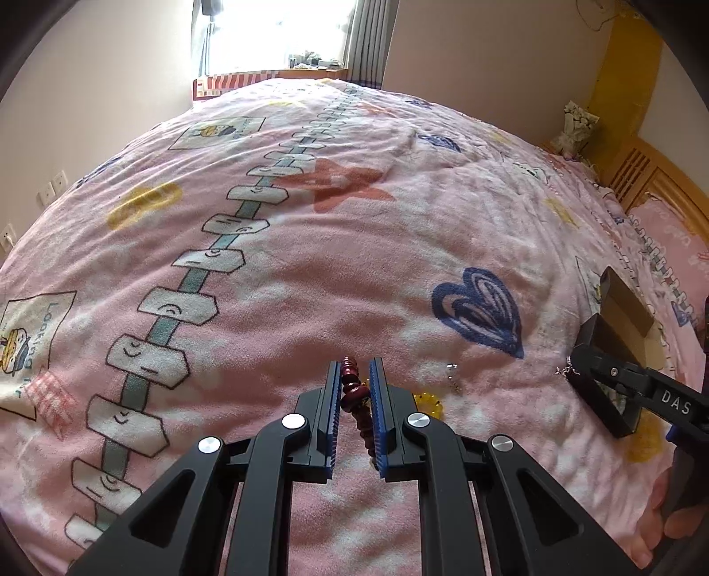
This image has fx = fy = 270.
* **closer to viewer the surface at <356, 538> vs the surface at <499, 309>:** The surface at <356, 538>
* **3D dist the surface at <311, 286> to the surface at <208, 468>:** 209 millimeters
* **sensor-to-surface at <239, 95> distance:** 652 millimeters
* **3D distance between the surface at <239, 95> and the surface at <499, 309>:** 966 millimeters
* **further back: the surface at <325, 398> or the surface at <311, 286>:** The surface at <311, 286>
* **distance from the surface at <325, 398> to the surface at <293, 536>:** 132 millimeters
